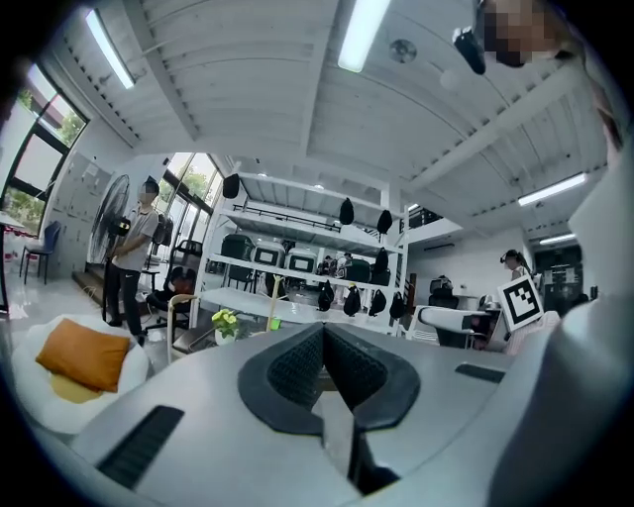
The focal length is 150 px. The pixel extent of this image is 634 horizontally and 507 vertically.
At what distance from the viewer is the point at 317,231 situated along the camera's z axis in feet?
4.421

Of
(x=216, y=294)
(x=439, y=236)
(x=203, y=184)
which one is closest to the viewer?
(x=216, y=294)

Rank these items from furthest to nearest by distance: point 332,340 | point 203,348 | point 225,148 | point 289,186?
point 225,148 > point 289,186 > point 203,348 > point 332,340

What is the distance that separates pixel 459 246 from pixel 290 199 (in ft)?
16.038

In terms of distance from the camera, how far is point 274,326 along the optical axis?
2.735 ft

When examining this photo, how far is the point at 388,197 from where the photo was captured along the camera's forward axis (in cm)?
208.0

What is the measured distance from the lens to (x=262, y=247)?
4.593 ft

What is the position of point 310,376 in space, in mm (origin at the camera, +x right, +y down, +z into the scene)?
(-7, 84, 83)

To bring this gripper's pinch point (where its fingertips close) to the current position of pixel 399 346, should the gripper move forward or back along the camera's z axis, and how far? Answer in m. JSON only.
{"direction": "back", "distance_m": 0.041}

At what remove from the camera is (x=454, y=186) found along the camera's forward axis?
198.3 cm

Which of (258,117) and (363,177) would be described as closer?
(258,117)

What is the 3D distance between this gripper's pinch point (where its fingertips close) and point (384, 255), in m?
1.381

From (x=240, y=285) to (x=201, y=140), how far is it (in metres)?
2.814

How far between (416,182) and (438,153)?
63.1 cm

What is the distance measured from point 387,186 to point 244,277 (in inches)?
110.03

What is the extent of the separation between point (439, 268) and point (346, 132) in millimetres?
4671

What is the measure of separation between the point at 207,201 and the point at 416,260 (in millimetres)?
8349

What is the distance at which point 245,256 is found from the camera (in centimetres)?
136.3

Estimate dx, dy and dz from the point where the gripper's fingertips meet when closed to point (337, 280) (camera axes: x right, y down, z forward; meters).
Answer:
(0.143, 0.210, 1.199)

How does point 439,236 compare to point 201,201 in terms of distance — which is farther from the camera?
point 201,201

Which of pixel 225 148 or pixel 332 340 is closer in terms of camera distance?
pixel 332 340

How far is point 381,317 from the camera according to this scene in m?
1.740

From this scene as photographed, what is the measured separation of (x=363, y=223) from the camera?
2034 millimetres

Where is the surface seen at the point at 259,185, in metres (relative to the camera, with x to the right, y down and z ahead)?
(-0.670, -0.719, 1.490)

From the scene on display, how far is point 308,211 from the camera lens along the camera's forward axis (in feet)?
6.447

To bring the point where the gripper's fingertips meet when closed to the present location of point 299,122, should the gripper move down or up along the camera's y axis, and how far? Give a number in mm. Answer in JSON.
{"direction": "up", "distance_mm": 1741}

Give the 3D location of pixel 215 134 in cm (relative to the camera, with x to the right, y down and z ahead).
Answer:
(-170.5, -190.9, 175.4)
